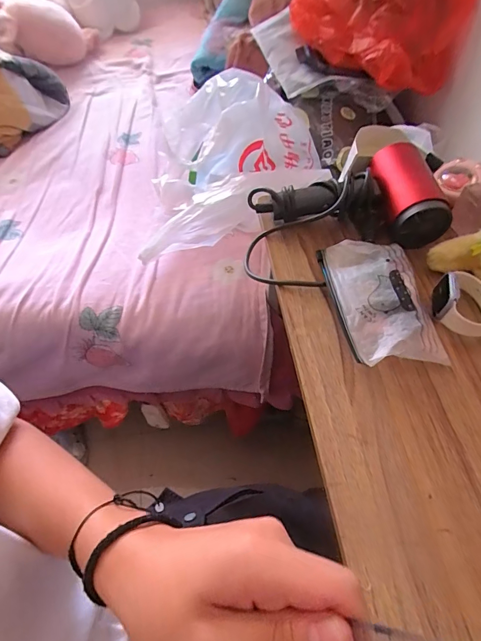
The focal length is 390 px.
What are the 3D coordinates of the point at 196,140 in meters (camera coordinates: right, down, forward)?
(-0.093, -0.380, 0.817)

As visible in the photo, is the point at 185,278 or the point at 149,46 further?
the point at 149,46

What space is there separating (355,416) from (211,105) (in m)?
0.659

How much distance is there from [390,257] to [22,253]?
680 millimetres

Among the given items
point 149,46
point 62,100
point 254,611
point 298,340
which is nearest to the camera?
point 254,611

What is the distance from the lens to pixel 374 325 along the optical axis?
391 millimetres

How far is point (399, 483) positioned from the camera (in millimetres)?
322

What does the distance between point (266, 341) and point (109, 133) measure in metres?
0.717

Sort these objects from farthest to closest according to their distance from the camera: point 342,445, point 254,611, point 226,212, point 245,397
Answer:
point 245,397, point 226,212, point 342,445, point 254,611

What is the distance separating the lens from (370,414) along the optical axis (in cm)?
35.5

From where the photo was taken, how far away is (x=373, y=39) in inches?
34.32

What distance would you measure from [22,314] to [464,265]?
0.663 metres

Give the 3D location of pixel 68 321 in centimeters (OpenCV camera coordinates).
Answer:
(-29.1, 0.2, 65.2)

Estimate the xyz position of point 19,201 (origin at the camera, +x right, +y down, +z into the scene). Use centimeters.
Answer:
(-49.9, -26.8, 87.2)

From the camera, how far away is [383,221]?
50.7 centimetres

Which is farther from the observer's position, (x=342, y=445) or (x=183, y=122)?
(x=183, y=122)

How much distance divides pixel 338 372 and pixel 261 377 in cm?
32.8

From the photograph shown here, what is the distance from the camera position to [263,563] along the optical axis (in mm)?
166

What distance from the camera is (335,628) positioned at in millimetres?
154

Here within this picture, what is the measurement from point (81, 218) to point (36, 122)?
16.65 inches

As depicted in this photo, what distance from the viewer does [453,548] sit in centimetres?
29.0

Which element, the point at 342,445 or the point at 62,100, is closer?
the point at 342,445

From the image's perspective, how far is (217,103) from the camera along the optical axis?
28.76 inches
